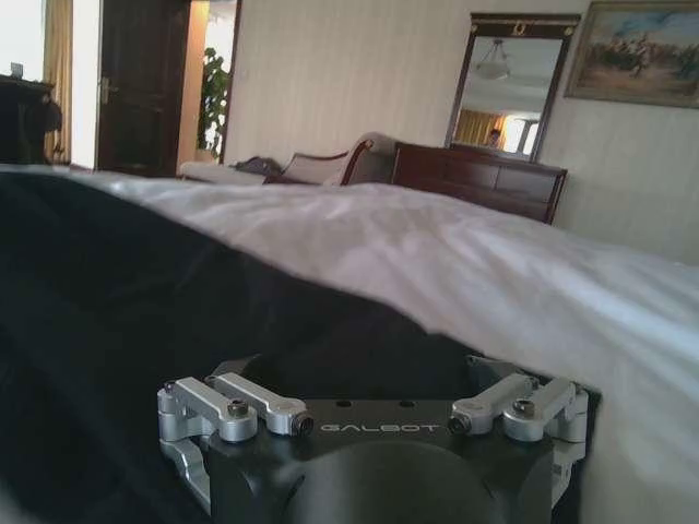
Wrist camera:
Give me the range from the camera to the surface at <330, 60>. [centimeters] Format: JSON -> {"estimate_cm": 379.9}
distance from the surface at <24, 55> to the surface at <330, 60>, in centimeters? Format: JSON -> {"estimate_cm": 299.5}
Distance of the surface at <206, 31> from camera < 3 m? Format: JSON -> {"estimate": false}
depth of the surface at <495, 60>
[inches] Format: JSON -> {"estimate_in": 122.3}
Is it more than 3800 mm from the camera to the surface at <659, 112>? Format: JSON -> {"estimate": false}
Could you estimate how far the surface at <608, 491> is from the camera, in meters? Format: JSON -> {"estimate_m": 0.182}
